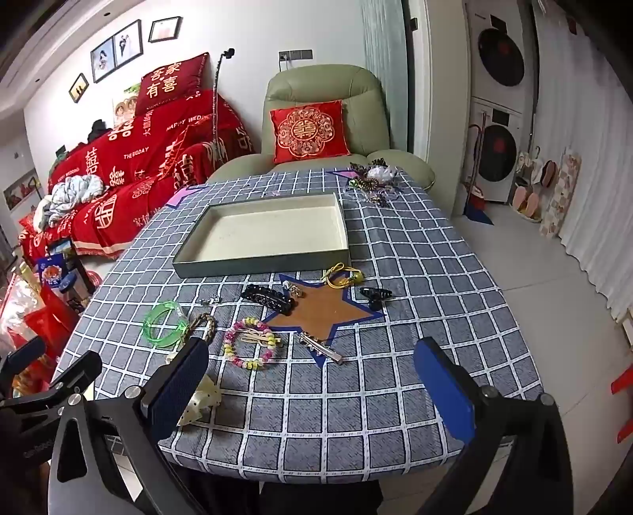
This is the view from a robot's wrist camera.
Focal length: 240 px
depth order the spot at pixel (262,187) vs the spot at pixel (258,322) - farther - the spot at pixel (262,187)
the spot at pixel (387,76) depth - 107.4 cm
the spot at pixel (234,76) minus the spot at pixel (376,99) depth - 22.1 cm
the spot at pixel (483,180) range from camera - 147.1 cm
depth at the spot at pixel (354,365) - 25.0 cm
